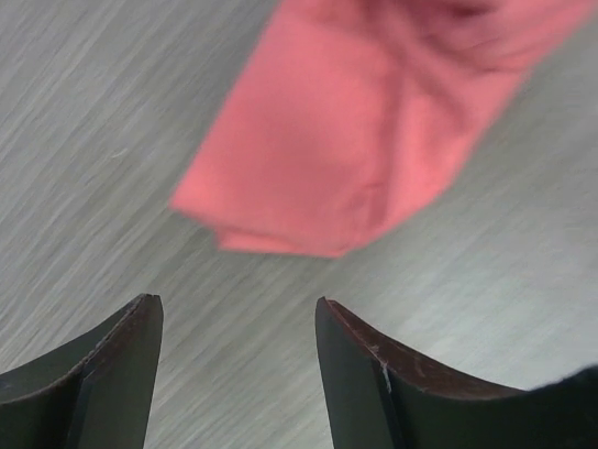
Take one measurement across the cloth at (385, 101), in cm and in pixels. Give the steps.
Real size ≈ 10.2 cm
Edges: (275, 10), (462, 164)
Size in pixels = sqrt((462 - 275)^2 + (164 - 10)^2) = 242 px
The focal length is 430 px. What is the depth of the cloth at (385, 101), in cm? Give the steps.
Depth = focal length * real size / size in pixels = 430 * 10.2 / 242 = 18.1 cm
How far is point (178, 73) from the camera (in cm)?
22.2
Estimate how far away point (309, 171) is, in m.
0.19
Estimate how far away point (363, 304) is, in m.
0.21
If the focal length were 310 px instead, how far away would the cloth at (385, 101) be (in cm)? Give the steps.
Depth = focal length * real size / size in pixels = 310 * 10.2 / 242 = 13.1 cm
